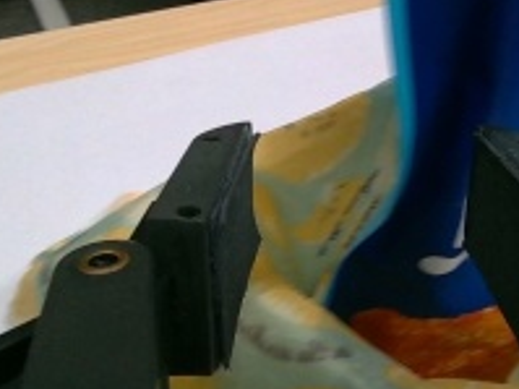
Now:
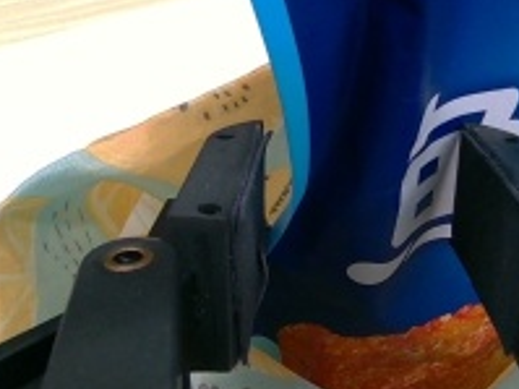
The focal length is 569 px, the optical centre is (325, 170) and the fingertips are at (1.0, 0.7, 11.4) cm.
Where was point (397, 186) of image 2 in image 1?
[462, 200]
